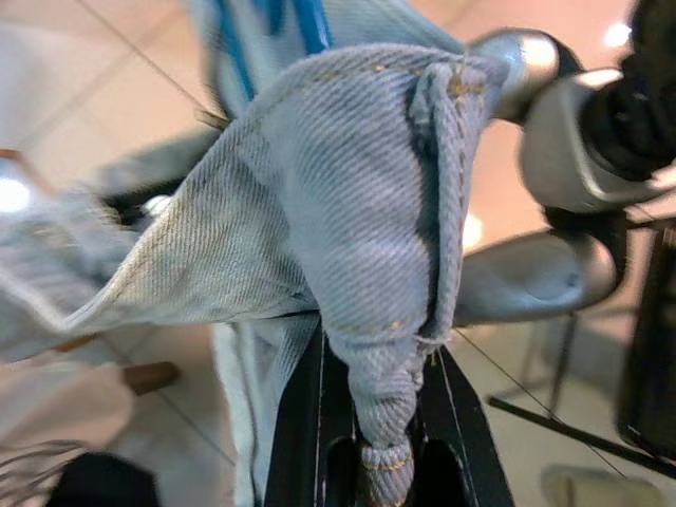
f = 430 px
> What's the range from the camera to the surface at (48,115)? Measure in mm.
908mm
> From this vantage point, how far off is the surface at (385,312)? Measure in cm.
6.1cm
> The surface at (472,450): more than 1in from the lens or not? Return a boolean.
True
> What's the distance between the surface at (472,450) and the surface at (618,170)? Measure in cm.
32.4cm
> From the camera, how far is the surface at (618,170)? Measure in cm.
31.4cm
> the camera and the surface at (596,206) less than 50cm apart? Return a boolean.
True
